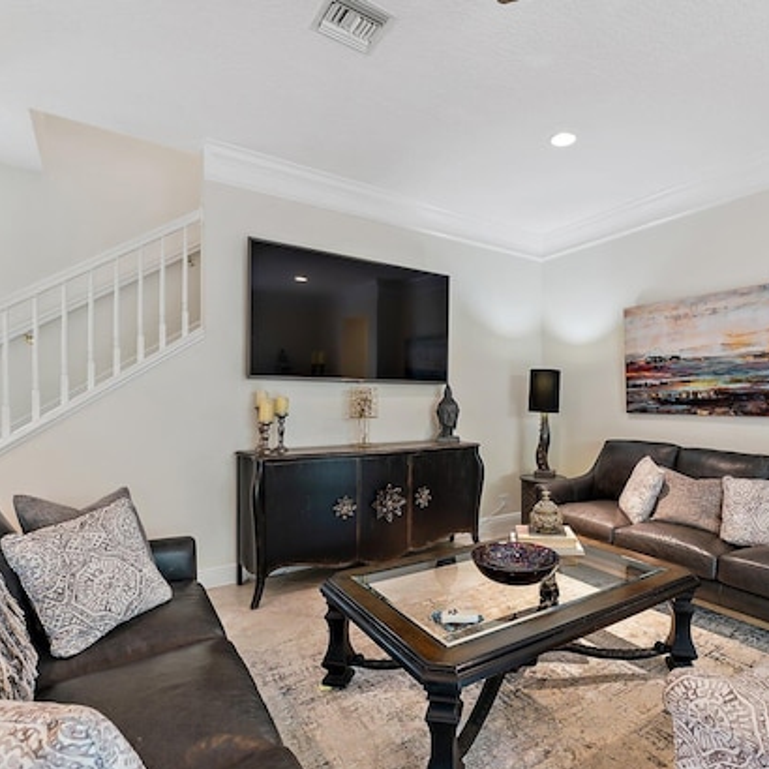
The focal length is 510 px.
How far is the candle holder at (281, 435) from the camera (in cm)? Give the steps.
Edge pixels: (281, 414), (281, 453)
Actual span ≈ 24.2 cm
Apparent span = 453 − 414 = 39 px
Distance from the camera = focal length × actual span / apparent span = 510 × 24.2 / 39 = 316.5 cm
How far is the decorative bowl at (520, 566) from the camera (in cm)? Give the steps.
Edge pixels: (472, 560), (558, 560)
Actual span ≈ 35.0 cm
Apparent span = 558 − 472 = 86 px
Distance from the camera = focal length × actual span / apparent span = 510 × 35.0 / 86 = 207.6 cm
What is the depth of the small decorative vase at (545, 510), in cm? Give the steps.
Edge pixels: (545, 487), (545, 535)
Actual span ≈ 23.2 cm
Apparent span = 535 − 487 = 48 px
Distance from the camera = focal length × actual span / apparent span = 510 × 23.2 / 48 = 246.5 cm
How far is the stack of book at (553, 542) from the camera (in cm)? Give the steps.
Edge pixels: (510, 538), (580, 539)
Actual span ≈ 32.3 cm
Apparent span = √((580 − 510)² + (539 − 538)²) = 70 px
Distance from the camera = focal length × actual span / apparent span = 510 × 32.3 / 70 = 235.3 cm
